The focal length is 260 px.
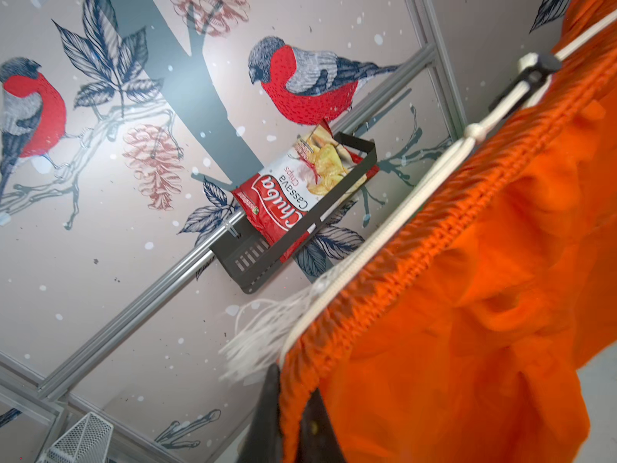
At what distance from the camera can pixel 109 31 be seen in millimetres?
448

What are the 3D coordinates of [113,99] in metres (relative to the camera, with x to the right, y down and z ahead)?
(-0.378, -0.239, 0.468)

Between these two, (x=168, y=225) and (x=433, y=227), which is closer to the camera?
(x=433, y=227)

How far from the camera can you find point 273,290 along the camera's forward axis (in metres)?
0.705

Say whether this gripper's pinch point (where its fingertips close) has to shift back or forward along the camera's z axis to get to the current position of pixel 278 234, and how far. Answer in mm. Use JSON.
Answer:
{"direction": "forward", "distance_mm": 431}

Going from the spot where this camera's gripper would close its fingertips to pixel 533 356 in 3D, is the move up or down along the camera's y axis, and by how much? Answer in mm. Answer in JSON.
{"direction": "down", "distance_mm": 46}

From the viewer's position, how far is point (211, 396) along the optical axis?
26.30 inches

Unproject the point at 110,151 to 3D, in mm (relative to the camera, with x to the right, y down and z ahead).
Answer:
(-393, -148, 479)

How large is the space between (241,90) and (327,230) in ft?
1.316

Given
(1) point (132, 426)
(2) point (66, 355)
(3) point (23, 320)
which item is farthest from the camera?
(1) point (132, 426)

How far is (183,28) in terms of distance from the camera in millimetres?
503

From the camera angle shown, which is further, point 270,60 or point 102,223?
point 270,60

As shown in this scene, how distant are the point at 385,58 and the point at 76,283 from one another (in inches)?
35.62

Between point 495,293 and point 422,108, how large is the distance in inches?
30.23

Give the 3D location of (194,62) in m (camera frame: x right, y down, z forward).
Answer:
(-0.243, -0.333, 0.523)

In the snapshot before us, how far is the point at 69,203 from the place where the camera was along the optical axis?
460mm

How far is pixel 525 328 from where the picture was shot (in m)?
0.214

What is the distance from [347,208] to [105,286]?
620 millimetres

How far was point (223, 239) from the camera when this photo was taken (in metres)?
0.558

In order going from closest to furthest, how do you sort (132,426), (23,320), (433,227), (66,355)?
1. (433,227)
2. (23,320)
3. (66,355)
4. (132,426)

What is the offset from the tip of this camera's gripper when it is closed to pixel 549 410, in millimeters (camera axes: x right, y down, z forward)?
(196, 82, 127)

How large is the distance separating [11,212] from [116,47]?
340mm

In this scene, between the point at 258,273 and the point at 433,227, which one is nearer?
the point at 433,227

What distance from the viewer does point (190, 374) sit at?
632 millimetres

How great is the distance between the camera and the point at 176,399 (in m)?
0.625

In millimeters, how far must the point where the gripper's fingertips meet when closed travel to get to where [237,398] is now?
742

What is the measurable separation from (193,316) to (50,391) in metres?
0.280
